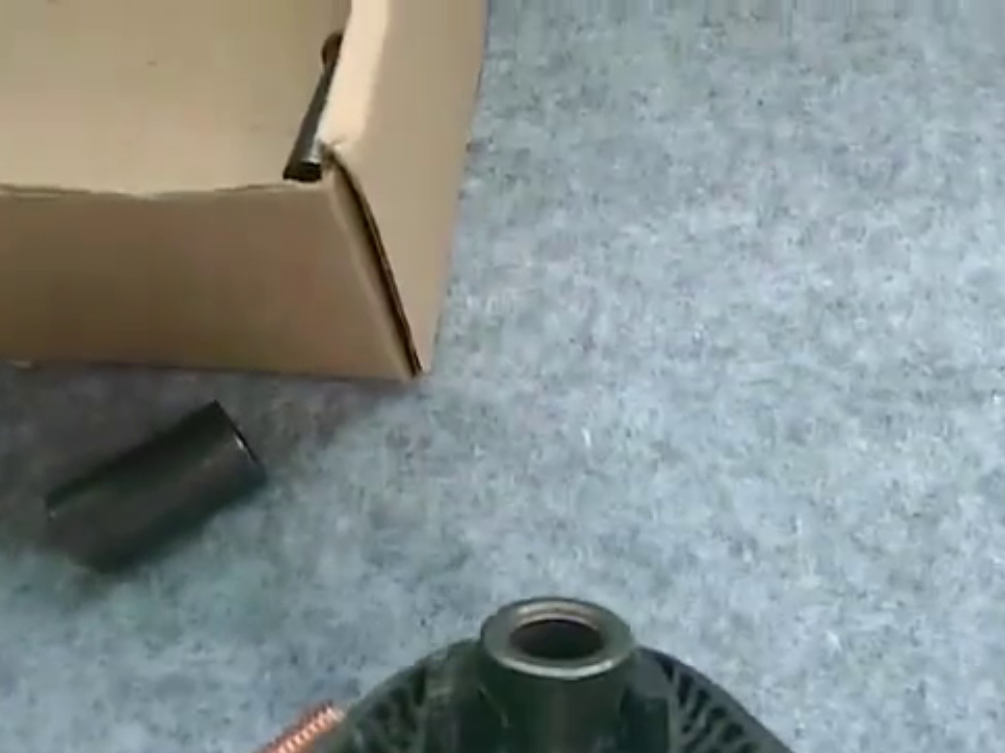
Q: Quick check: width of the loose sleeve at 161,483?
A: 0.7 in
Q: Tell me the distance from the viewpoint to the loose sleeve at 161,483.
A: 6.7 in
